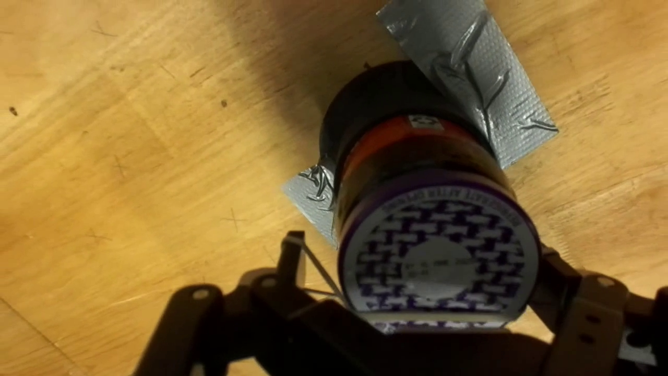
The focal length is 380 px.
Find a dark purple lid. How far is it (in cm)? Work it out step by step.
Location: (438, 266)
Opposite edges: (342, 247), (538, 247)
Size in the image = 538 − 342 = 196 px
Physical size ≈ 6.5 cm
Distance from the camera = focal length × physical size / size in the image = 380 × 6.5 / 196 = 12.6 cm
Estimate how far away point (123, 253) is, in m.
0.302
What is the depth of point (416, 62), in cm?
22.4
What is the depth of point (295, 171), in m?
0.261
